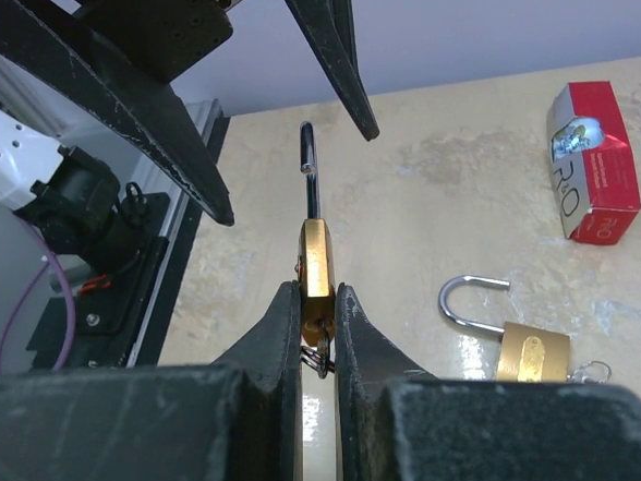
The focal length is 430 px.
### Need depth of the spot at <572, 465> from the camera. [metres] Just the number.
0.030

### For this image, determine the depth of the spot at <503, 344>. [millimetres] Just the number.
349

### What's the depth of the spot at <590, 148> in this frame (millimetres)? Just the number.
409

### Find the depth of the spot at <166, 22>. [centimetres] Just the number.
16.8

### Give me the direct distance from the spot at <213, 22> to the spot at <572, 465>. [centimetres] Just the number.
19.2

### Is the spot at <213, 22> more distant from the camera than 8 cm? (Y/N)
Y

